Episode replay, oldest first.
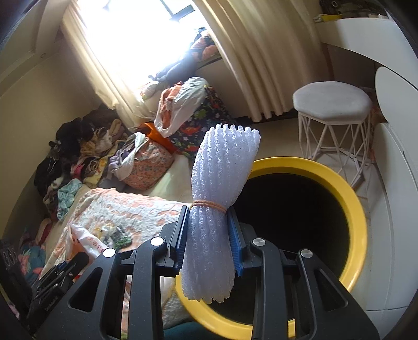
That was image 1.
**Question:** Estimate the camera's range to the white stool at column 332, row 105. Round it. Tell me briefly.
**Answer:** About 40 cm from the camera.

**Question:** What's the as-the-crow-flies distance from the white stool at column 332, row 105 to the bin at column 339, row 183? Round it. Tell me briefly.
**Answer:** roughly 42 cm

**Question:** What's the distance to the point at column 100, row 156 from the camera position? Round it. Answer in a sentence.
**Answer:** The depth is 152 cm.

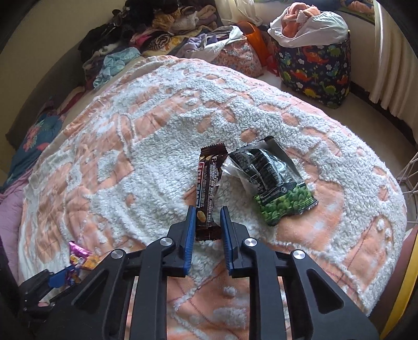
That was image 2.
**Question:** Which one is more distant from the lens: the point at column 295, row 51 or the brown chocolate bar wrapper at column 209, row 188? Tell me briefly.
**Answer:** Farther: the point at column 295, row 51

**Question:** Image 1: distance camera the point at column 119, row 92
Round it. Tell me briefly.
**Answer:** Around 136 cm.

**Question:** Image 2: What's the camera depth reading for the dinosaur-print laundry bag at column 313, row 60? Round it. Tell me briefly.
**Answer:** About 55 cm from the camera.

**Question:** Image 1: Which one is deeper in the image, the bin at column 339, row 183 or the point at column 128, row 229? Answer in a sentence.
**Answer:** The point at column 128, row 229 lies farther out.

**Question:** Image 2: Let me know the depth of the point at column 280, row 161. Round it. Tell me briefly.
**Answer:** Maybe 12 cm.

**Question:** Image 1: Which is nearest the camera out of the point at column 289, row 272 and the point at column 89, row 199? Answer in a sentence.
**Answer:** The nearer one is the point at column 289, row 272.

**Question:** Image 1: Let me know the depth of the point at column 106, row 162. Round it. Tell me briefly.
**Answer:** Estimated at 152 cm.

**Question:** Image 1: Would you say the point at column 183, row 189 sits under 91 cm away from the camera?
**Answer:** no

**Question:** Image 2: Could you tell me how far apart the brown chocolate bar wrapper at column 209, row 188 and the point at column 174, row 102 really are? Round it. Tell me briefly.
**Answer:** Around 15 cm, point to point.

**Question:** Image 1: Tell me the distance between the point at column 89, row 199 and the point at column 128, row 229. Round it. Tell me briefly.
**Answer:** About 49 cm apart.

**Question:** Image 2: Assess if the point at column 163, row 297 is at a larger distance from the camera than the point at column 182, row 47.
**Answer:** no

